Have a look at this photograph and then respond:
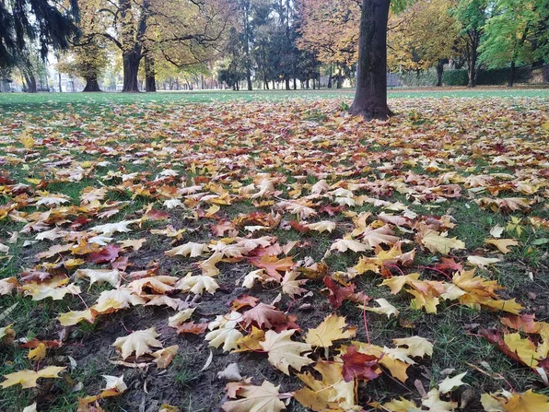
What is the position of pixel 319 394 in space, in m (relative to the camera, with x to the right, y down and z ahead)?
(0.14, 0.58, 1.10)

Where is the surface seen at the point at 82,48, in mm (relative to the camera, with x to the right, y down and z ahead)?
(-14221, -11666, 26634)

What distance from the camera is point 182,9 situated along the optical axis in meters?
25.1

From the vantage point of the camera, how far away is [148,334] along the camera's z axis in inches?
54.7

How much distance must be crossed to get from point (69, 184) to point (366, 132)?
4.24 metres

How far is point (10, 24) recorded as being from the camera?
31.9 ft

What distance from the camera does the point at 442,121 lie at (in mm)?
6768

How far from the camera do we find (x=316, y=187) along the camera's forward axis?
117 inches

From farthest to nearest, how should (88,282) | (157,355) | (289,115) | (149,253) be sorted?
(289,115) > (149,253) > (88,282) > (157,355)

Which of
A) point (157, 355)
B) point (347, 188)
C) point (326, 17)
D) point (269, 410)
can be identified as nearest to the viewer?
point (269, 410)

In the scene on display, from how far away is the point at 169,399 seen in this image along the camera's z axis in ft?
3.80

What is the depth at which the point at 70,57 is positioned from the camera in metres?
29.4

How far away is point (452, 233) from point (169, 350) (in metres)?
1.76

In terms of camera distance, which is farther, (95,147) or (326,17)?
(326,17)

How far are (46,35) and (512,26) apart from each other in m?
26.5

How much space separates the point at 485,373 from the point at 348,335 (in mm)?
459

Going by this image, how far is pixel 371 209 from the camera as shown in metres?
2.59

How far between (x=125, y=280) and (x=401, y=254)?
1.39 m

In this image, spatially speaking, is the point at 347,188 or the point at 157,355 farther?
the point at 347,188

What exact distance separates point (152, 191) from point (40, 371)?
1.91 metres

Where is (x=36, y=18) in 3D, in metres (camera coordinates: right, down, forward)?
(-6.77, -5.32, 10.23)

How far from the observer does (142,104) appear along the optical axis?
11306mm

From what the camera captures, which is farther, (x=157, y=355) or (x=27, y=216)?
(x=27, y=216)
